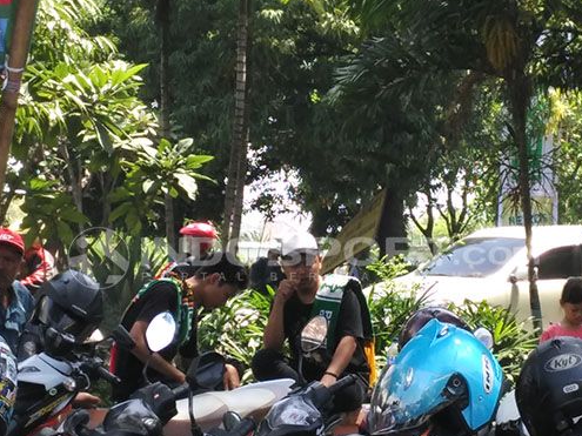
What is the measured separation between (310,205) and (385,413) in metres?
20.9

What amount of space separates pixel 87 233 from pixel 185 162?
1.52 metres

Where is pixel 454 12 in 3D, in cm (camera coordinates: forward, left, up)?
(1183, -153, 193)

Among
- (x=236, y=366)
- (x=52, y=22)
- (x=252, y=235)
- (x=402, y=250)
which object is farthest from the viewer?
(x=252, y=235)

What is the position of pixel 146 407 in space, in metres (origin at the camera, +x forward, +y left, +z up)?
(4.47, 0.51, -0.67)

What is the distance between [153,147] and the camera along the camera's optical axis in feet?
30.1

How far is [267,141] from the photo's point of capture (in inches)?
888

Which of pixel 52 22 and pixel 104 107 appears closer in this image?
pixel 104 107

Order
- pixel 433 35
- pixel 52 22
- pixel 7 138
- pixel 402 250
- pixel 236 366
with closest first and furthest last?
pixel 7 138
pixel 236 366
pixel 52 22
pixel 433 35
pixel 402 250

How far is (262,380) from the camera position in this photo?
700 cm

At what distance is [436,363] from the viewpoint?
411 cm

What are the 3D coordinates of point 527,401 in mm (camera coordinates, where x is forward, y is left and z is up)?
(4087, -765, -594)

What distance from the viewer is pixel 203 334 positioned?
9764mm

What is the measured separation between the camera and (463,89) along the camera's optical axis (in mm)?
12672

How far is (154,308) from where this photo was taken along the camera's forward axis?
6015 mm

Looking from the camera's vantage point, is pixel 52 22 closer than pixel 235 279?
No

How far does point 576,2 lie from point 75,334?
9025 mm

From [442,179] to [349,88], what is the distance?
40.0 ft

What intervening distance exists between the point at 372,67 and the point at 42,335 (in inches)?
338

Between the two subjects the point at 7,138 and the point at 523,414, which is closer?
the point at 523,414

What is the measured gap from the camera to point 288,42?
831 inches

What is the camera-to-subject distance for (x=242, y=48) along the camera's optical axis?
13543 mm

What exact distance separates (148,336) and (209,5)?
18014 mm
